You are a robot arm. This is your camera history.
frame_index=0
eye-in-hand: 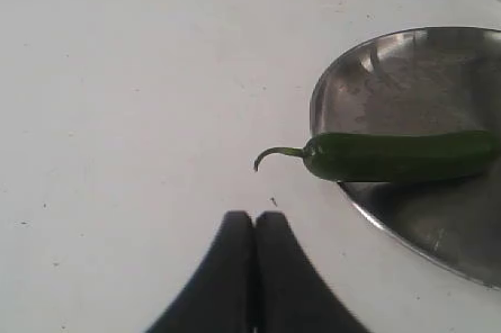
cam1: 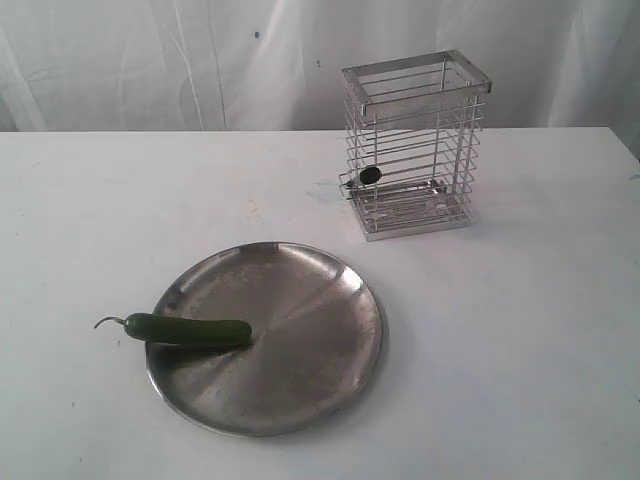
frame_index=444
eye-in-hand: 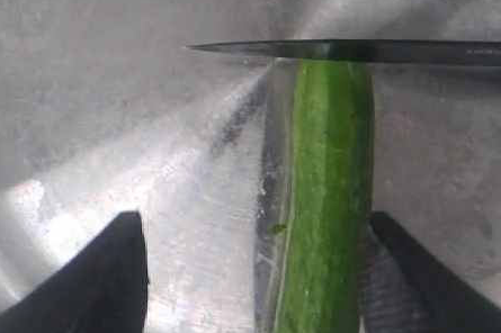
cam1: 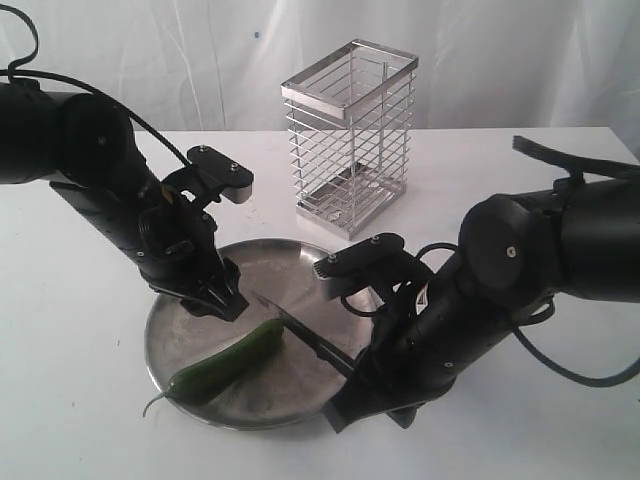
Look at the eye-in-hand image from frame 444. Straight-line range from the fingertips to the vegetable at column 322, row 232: 4 centimetres.
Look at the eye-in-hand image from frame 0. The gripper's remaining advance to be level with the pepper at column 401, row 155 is 19 centimetres.
